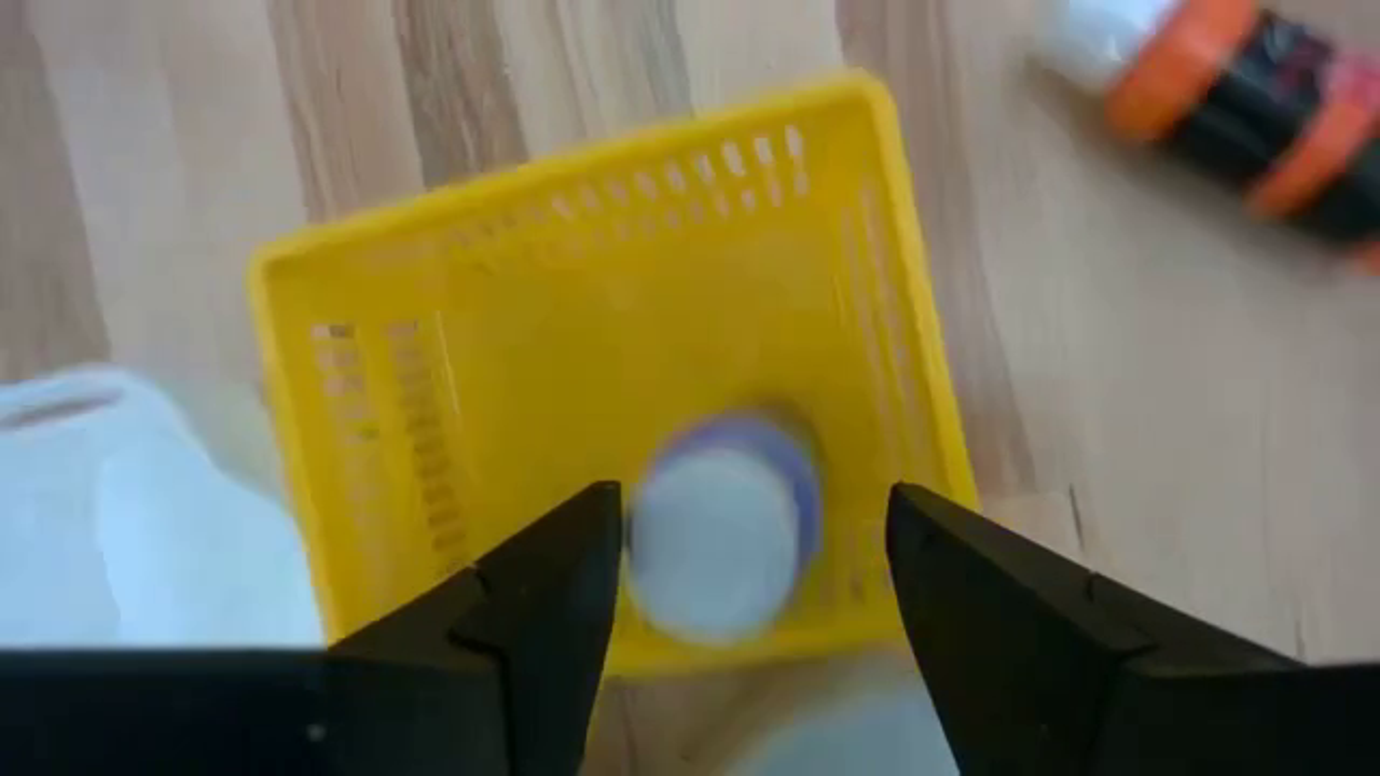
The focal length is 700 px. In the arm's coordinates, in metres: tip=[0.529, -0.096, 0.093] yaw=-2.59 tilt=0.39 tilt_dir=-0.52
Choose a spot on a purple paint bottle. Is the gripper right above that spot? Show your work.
Purple paint bottle: pixel (723, 518)
Going straight down, the gripper lands at: (757, 511)
Error right in the image ≈ -0.004 m
Error up in the image ≈ 0.000 m
Image right, in the arm's axes = (cos(yaw), sin(yaw)) = (cos(-2.59), sin(-2.59)) = (-0.852, -0.524)
Image up, in the arm's axes = (-sin(yaw), cos(yaw)) = (0.524, -0.852)
Move = error right * image right + error up * image up = -0.004 * (-0.852, -0.524) + 0.000 * (0.524, -0.852) = (0.003, 0.002) m
Goal = tip + move = (0.529, -0.096) + (0.003, 0.002) = (0.532, -0.094) m
Distance to move = sqrt(0.003^2 + 0.002^2) = 0.004 m
Lined up (within 0.02 m)? 0.004 < 0.02, so yes
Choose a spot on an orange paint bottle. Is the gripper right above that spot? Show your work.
Orange paint bottle: pixel (1219, 87)
Going straight down, the gripper lands at: (757, 511)
Error right in the image ≈ 0.093 m
Error up in the image ≈ 0.084 m
Image right, in the arm's axes = (cos(yaw), sin(yaw)) = (cos(-2.59), sin(-2.59)) = (-0.852, -0.524)
Image up, in the arm's axes = (-sin(yaw), cos(yaw)) = (0.524, -0.852)
Move = error right * image right + error up * image up = 0.093 * (-0.852, -0.524) + 0.084 * (0.524, -0.852) = (-0.035, -0.120) m
Goal = tip + move = (0.529, -0.096) + (-0.035, -0.120) = (0.494, -0.216) m
Distance to move = sqrt((-0.035)^2 + (-0.120)^2) = 0.125 m
Lined up (within 0.02 m)? 0.125 >= 0.02, so no
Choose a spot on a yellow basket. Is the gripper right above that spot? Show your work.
Yellow basket: pixel (369, 432)
Going straight down, the gripper lands at: (757, 511)
Error right in the image ≈ -0.111 m
Error up in the image ≈ 0.006 m
Image right, in the arm's axes = (cos(yaw), sin(yaw)) = (cos(-2.59), sin(-2.59)) = (-0.852, -0.524)
Image up, in the arm's axes = (-sin(yaw), cos(yaw)) = (0.524, -0.852)
Move = error right * image right + error up * image up = -0.111 * (-0.852, -0.524) + 0.006 * (0.524, -0.852) = (0.098, 0.053) m
Goal = tip + move = (0.529, -0.096) + (0.098, 0.053) = (0.627, -0.043) m
Distance to move = sqrt(0.098^2 + 0.053^2) = 0.111 m
Lined up (within 0.02 m)? 0.111 >= 0.02, so no
